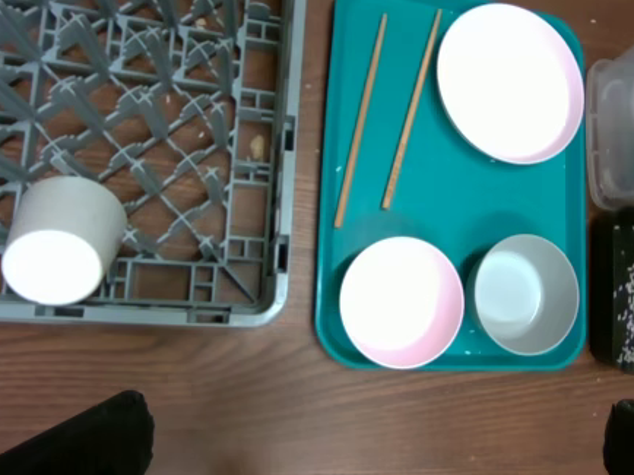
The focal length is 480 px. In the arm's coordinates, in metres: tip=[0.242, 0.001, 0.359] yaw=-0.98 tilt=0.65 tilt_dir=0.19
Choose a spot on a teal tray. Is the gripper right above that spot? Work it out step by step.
Teal tray: at (474, 199)
Spot straight below the gripper: (265, 335)
Gap right in the picture ≈ 0.215 m
Gap up in the picture ≈ 0.147 m
Picture right, in the arm's axes = (cos(yaw), sin(yaw)) = (cos(-0.98), sin(-0.98)) = (0.557, -0.830)
Picture up, in the arm's axes = (-sin(yaw), cos(yaw)) = (0.830, 0.557)
Move = gap right × picture right + gap up × picture up = 0.215 × (0.557, -0.830) + 0.147 × (0.830, 0.557) = (0.242, -0.097) m
Target = tip + move = (0.242, 0.001) + (0.242, -0.097) = (0.484, -0.096) m
Length of the move = √(0.242² + (-0.097)²) = 0.261 m
Lined up (within 0.02 m)? 0.261 ≥ 0.02, so no
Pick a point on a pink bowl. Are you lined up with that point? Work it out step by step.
Pink bowl: at (402, 285)
Spot straight below the gripper: (265, 335)
Gap right in the picture ≈ 0.126 m
Gap up in the picture ≈ 0.049 m
Picture right, in the arm's axes = (cos(yaw), sin(yaw)) = (cos(-0.98), sin(-0.98)) = (0.557, -0.830)
Picture up, in the arm's axes = (-sin(yaw), cos(yaw)) = (0.830, 0.557)
Move = gap right × picture right + gap up × picture up = 0.126 × (0.557, -0.830) + 0.049 × (0.830, 0.557) = (0.111, -0.077) m
Target = tip + move = (0.242, 0.001) + (0.111, -0.077) = (0.353, -0.076) m
Length of the move = √(0.111² + (-0.077)²) = 0.135 m
Lined up (within 0.02 m)? 0.135 ≥ 0.02, so no
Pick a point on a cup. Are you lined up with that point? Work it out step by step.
Cup: at (67, 225)
Spot straight below the gripper: (265, 335)
Gap right in the picture ≈ -0.139 m
Gap up in the picture ≈ 0.076 m
Picture right, in the arm's axes = (cos(yaw), sin(yaw)) = (cos(-0.98), sin(-0.98)) = (0.557, -0.830)
Picture up, in the arm's axes = (-sin(yaw), cos(yaw)) = (0.830, 0.557)
Move = gap right × picture right + gap up × picture up = -0.139 × (0.557, -0.830) + 0.076 × (0.830, 0.557) = (-0.014, 0.158) m
Target = tip + move = (0.242, 0.001) + (-0.014, 0.158) = (0.228, 0.159) m
Length of the move = √((-0.014)² + 0.158²) = 0.159 m
Lined up (within 0.02 m)? 0.159 ≥ 0.02, so no
